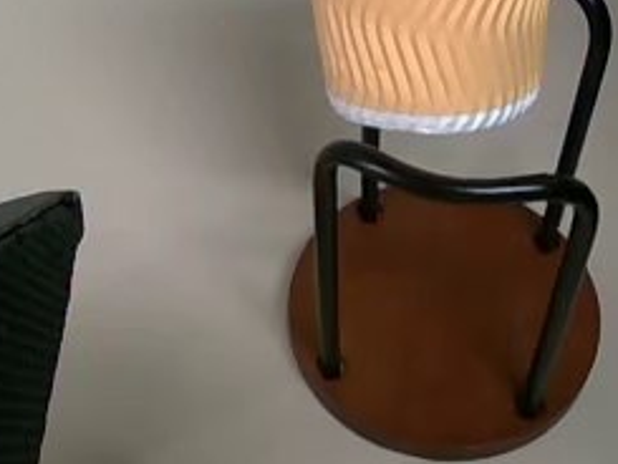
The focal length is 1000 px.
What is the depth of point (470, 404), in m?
0.314
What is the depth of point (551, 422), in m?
0.311
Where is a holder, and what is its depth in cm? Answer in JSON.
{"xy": [452, 341], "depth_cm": 32.8}
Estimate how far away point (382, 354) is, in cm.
32.7
